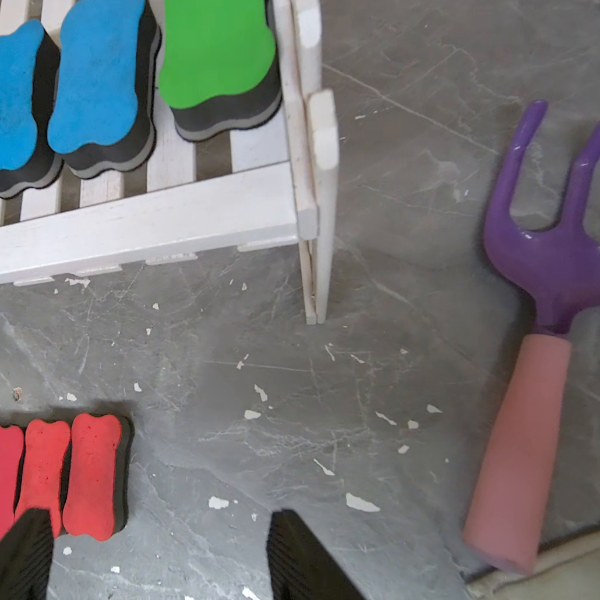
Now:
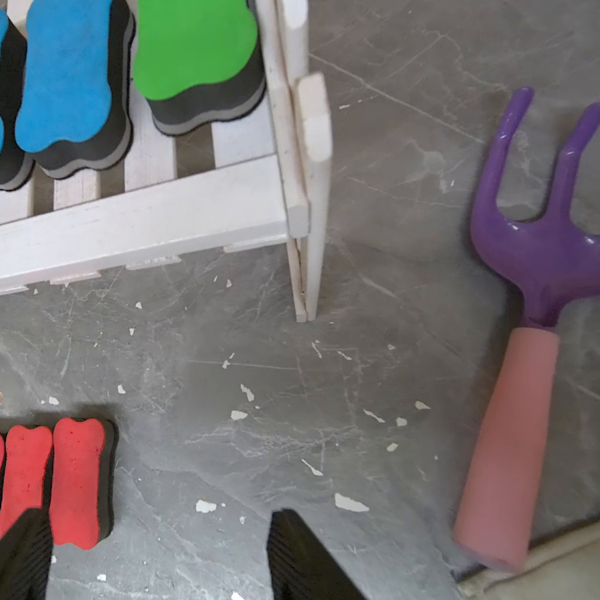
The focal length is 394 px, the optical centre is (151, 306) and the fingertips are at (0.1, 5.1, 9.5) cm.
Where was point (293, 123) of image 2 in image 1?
[305, 133]
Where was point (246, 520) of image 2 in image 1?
[257, 517]
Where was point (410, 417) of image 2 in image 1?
[422, 420]
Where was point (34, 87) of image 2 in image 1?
[66, 93]
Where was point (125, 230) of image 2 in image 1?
[146, 228]
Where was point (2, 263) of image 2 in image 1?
[30, 255]
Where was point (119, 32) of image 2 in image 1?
[146, 44]
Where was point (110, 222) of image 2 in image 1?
[133, 220]
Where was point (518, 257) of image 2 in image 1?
[531, 265]
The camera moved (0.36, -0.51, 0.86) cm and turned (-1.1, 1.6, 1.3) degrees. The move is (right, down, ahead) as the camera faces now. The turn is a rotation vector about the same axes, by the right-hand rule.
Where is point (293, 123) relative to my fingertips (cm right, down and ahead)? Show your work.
In image 1: (305, 133)
Lens distortion: small
Corrected for the turn = (305, 133) rotated by (1.1, -1.6, -1.3) degrees = (290, 122)
Parallax in x = 290 - 293 = -3 px, too small to triangulate
Depth ≈ 10.9 cm
Right of the camera ≈ 3.9 cm
Down from the camera ≈ -4.7 cm
From the fingertips = (right, down, depth) - fingertips = (3.9, -4.7, 10.9) - (0.1, 5.1, 9.5) = (3.8, -9.8, 1.4) cm
Would the fingertips close on that exact spot? no
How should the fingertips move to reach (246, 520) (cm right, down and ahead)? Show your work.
In image 1: (257, 517)
Lens distortion: small
Corrected for the turn = (257, 517) rotated by (1.1, -1.6, -1.3) degrees = (249, 504)
Parallax in y = 504 - 520 = -16 px
Pixels from centre = 504 - 306 = 198 px
Depth = (focal length · move down - pixels from centre · move ahead) / parallax = (394 · (-0.51) - 198 · 0.86) / (-16) = (-200.94 - 170.28) / (-16) = -371.22 / (-16) = 23.2 cm
Right of the camera ≈ 5.5 cm
Down from the camera ≈ 11.8 cm
From the fingertips = (right, down, depth) - fingertips = (5.5, 11.8, 23.2) - (0.1, 5.1, 9.5) = (5.4, 6.7, 13.7) cm
Would the fingertips close on that exact spot? no
